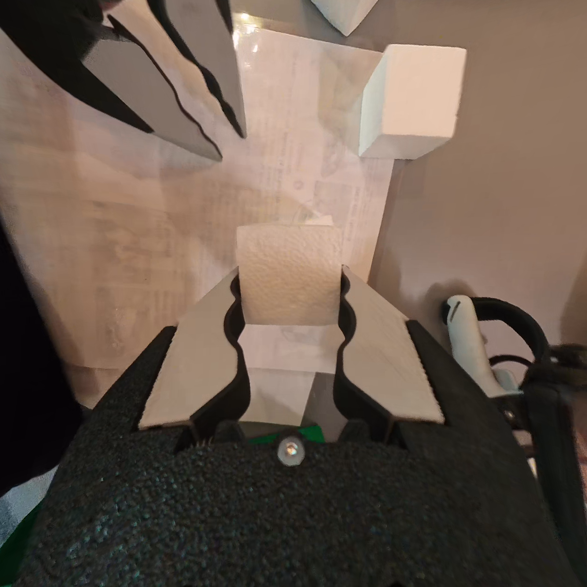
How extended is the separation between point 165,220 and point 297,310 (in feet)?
0.51

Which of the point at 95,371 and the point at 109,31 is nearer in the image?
the point at 109,31

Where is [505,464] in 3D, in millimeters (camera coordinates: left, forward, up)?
(-46, 54, -37)

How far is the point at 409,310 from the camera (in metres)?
0.24

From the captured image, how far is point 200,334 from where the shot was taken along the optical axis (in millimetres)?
87

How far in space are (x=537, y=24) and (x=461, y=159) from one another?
0.10 metres

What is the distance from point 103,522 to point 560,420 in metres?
0.19

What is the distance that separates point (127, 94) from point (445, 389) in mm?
187

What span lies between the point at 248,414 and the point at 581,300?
1.175ft

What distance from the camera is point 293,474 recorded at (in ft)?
0.16

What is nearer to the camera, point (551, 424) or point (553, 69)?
point (551, 424)

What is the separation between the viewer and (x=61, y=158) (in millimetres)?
186

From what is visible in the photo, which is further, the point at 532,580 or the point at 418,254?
the point at 418,254

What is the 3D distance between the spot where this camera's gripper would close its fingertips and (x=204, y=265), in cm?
10.5

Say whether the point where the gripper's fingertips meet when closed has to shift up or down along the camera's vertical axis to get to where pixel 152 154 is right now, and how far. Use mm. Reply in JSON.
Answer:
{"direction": "up", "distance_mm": 96}

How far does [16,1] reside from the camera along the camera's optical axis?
86mm

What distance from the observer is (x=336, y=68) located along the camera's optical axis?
193 mm

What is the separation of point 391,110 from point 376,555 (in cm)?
20.3

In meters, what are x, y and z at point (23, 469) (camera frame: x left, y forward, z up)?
(0.227, 0.207, -0.148)

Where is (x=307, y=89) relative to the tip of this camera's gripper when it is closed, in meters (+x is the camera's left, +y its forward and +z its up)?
(-0.011, 0.043, 0.148)

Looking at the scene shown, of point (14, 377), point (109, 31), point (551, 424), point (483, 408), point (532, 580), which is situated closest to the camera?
point (532, 580)

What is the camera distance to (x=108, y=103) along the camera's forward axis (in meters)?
0.12

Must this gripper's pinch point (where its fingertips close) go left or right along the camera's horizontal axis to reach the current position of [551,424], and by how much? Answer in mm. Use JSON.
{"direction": "right", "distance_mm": 137}

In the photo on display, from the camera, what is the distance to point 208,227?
21.3 centimetres

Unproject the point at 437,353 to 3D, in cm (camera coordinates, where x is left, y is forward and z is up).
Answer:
(-4.7, 8.0, -2.0)

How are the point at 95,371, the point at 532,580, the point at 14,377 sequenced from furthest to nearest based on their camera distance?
the point at 95,371
the point at 14,377
the point at 532,580

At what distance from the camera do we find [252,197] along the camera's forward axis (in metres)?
0.21
